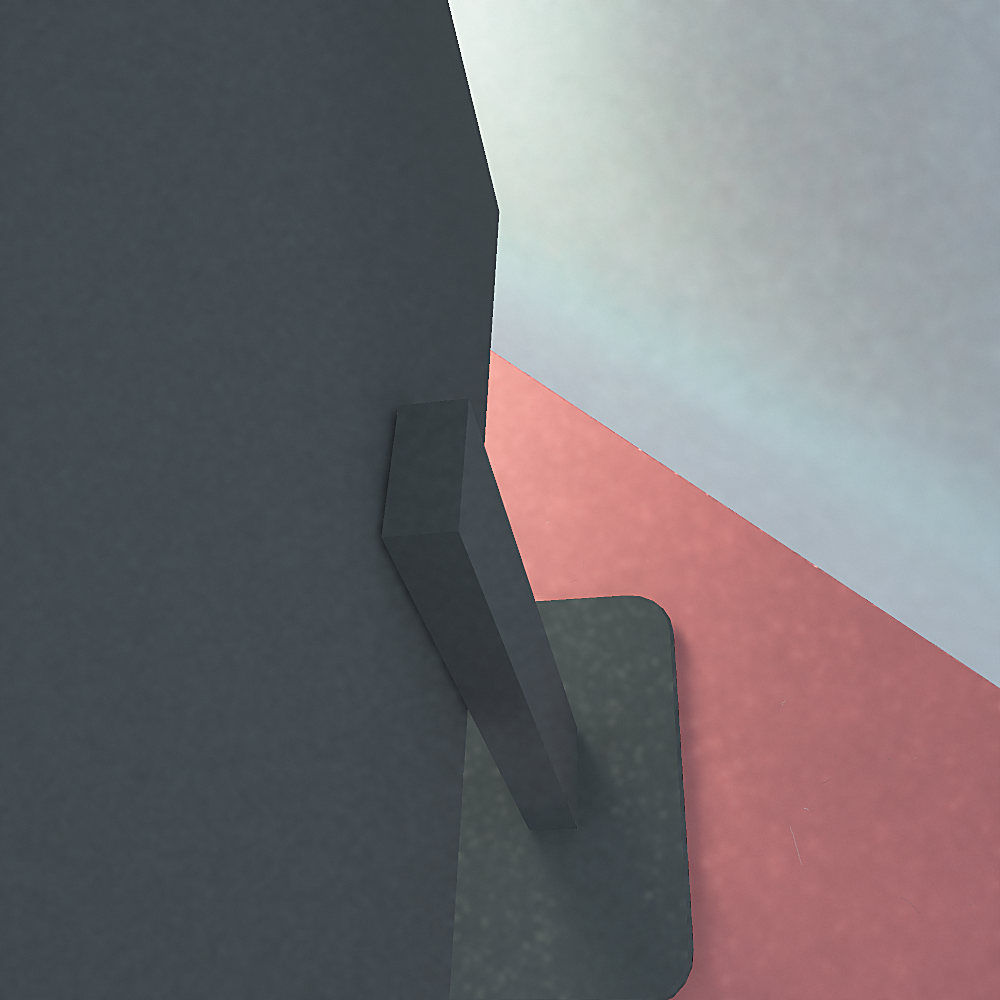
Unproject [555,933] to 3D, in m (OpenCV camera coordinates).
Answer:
(0.027, 0.210, 0.515)

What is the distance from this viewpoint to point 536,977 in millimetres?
505

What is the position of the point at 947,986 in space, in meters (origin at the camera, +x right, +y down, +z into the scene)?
(0.201, 0.219, 0.479)

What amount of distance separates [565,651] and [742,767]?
11.5cm

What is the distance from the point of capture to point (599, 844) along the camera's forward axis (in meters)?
0.536

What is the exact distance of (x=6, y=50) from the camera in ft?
0.544

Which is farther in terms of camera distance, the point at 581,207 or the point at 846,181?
the point at 581,207

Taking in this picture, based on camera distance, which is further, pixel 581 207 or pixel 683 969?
pixel 581 207

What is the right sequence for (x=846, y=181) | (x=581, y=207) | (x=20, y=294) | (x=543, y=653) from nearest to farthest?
(x=20, y=294), (x=543, y=653), (x=846, y=181), (x=581, y=207)

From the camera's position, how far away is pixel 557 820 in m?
0.535

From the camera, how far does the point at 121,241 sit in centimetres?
19.6

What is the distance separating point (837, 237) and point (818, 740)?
0.858 ft

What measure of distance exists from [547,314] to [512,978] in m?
0.519

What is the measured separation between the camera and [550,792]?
505 millimetres

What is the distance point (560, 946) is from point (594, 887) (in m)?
0.032

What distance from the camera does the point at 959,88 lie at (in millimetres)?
439

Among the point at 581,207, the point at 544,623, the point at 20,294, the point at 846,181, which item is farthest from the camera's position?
the point at 581,207

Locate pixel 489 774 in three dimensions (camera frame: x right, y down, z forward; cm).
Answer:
(-0.6, 14.7, 57.0)

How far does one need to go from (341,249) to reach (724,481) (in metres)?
0.546

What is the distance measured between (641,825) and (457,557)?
25.8cm

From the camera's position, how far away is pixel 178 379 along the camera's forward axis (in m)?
0.213

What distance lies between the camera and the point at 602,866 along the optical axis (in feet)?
1.738
